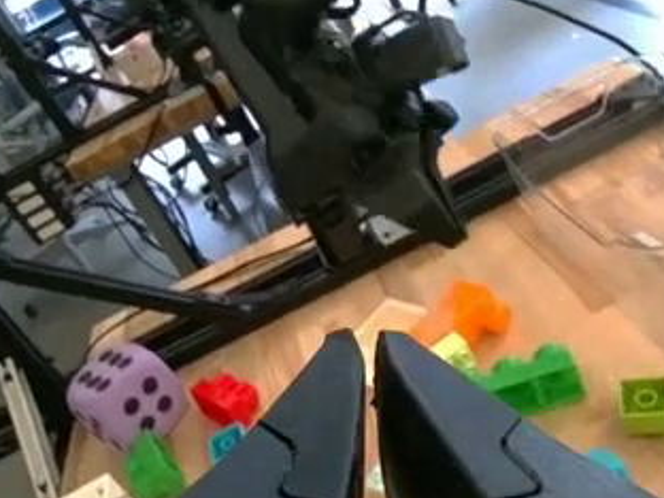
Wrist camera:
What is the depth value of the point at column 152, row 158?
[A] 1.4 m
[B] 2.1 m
B
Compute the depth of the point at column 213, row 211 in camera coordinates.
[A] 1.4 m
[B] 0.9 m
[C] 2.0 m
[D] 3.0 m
D
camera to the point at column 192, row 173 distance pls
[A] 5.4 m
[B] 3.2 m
B
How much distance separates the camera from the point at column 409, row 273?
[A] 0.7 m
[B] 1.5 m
A
